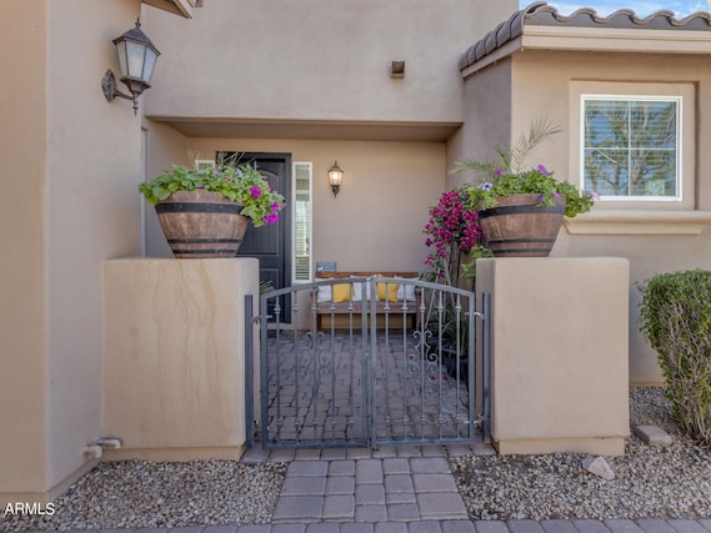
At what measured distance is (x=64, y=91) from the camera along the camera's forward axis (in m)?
2.25

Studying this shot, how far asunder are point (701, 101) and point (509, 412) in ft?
12.0

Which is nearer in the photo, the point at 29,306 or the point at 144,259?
the point at 29,306

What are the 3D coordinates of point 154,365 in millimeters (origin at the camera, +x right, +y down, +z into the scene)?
(-1230, 605, 2551)

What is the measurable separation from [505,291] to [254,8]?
4.46 metres

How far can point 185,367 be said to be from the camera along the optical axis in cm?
254

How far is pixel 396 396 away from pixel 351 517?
1.54 m

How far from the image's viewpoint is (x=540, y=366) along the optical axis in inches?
102

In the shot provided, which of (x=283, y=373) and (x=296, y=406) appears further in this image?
(x=283, y=373)

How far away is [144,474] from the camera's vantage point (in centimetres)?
244

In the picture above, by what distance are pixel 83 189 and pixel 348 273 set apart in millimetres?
3866

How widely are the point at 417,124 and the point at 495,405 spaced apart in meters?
3.57

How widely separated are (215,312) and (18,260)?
1.00 m

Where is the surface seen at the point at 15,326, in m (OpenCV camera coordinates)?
(-1.73, 0.31, 2.14)

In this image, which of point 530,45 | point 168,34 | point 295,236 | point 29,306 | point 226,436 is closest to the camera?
point 29,306

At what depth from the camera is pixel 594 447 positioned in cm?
260

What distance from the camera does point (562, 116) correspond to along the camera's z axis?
3907 millimetres

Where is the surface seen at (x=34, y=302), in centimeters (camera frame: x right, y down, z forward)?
(-163, 18, 213)

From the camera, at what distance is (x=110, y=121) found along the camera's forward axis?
8.78ft

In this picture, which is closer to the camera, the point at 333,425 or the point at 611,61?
the point at 333,425

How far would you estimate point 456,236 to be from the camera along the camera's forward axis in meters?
4.30

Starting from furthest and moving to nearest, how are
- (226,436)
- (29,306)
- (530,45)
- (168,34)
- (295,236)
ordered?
1. (295,236)
2. (168,34)
3. (530,45)
4. (226,436)
5. (29,306)

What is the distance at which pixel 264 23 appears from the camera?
484cm
